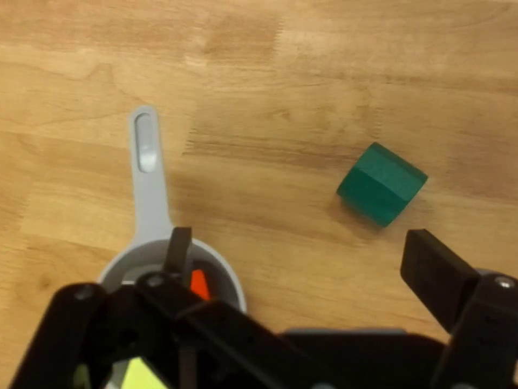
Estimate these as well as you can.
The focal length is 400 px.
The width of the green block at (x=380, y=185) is 3.6 centimeters.
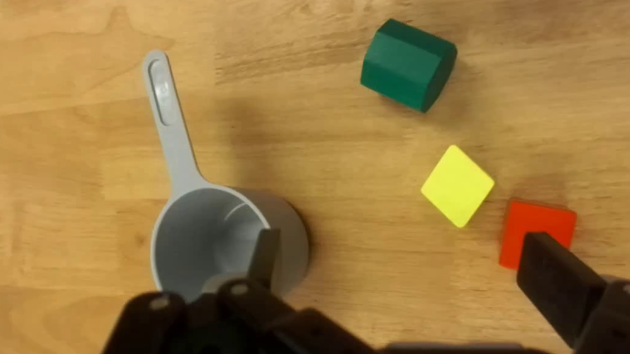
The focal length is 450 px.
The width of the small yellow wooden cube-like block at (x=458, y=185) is 2.8 centimeters.
